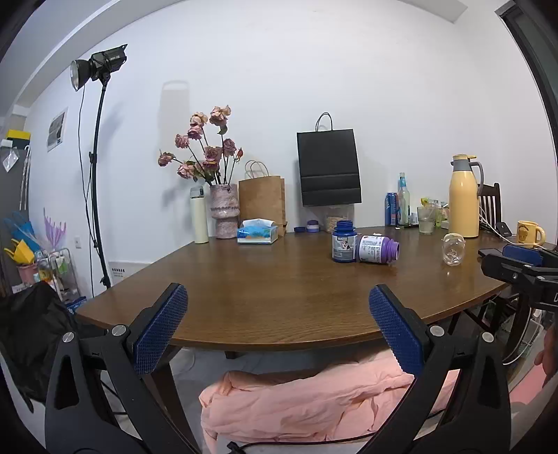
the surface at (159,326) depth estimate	7.5 cm
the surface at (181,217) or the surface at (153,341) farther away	the surface at (181,217)
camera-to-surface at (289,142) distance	95.3 cm
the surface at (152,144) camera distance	97.3 cm
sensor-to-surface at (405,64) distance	85.3 cm
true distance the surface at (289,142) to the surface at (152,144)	73.2 cm
